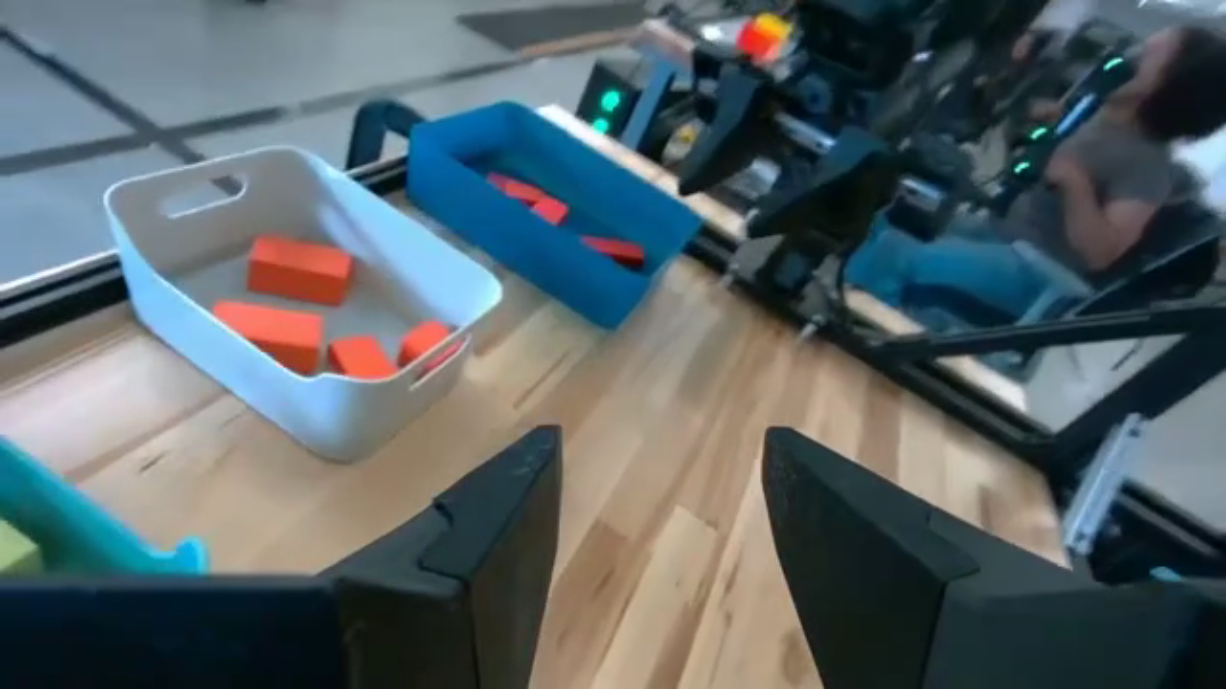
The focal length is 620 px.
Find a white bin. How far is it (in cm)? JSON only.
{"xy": [418, 284], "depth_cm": 43.9}
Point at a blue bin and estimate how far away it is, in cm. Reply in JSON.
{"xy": [495, 140], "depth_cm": 67.9}
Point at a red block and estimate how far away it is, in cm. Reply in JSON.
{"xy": [282, 332], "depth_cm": 37.3}
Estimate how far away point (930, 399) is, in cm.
69.5
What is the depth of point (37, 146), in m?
1.607
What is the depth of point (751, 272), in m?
0.703
